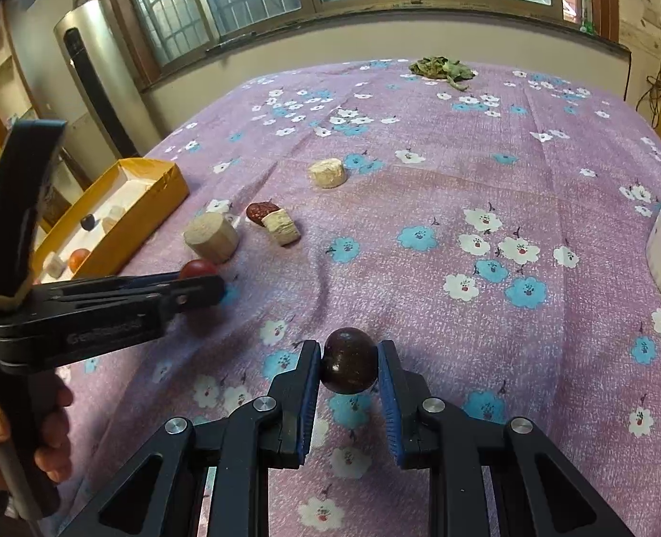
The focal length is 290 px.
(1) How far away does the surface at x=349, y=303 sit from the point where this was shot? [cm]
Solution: 16.4 cm
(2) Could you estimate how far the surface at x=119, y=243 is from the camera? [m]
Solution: 0.242 m
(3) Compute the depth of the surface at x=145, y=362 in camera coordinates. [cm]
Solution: 17.0 cm
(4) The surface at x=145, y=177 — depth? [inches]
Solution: 14.1 in
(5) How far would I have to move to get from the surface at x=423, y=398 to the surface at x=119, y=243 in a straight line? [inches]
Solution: 11.8 in
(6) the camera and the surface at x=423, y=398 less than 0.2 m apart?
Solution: yes
